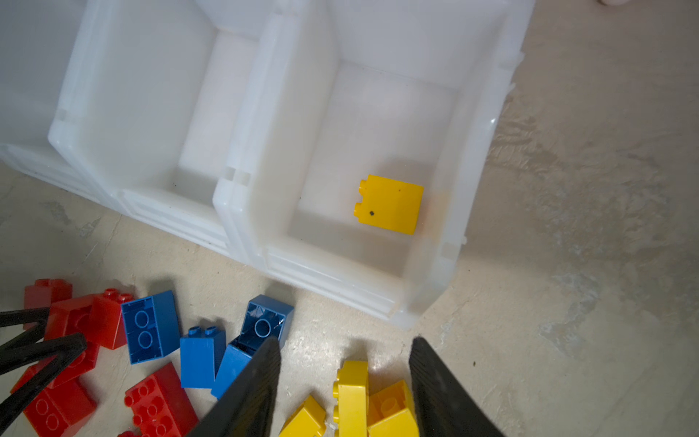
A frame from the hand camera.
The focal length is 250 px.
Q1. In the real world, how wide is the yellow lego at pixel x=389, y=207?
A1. 0.038 meters

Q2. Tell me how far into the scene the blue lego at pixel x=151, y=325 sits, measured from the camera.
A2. 0.213 meters

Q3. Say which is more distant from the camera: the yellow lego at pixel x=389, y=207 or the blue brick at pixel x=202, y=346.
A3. The blue brick

